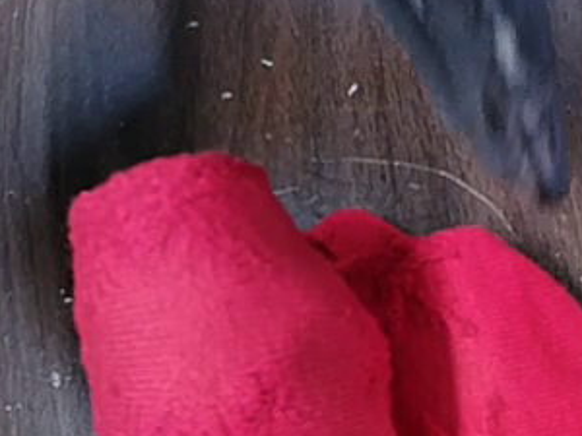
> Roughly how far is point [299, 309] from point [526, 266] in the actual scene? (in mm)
38mm.
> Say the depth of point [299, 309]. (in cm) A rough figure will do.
6cm.
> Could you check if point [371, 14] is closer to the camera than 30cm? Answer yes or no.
Yes.
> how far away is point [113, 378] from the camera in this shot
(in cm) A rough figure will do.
6cm.
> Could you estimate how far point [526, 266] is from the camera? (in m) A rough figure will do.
0.08m.
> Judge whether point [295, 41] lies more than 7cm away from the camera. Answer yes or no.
Yes.
